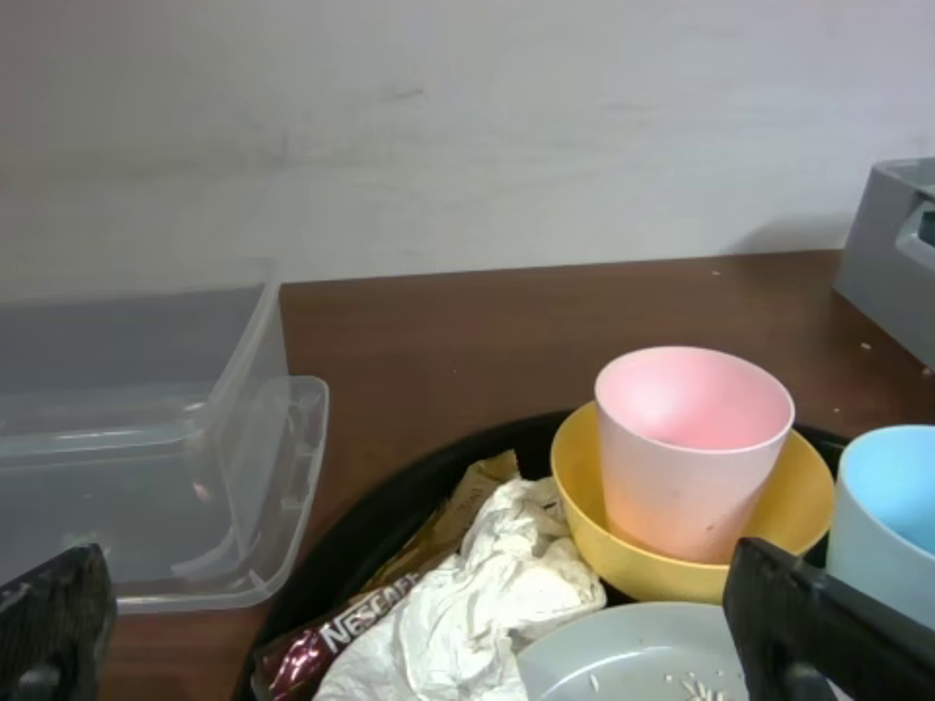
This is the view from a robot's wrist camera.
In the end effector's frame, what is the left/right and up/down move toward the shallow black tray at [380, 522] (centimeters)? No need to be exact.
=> left by 2 centimeters and down by 15 centimeters
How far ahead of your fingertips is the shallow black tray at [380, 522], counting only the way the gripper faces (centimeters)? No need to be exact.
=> 18 centimeters
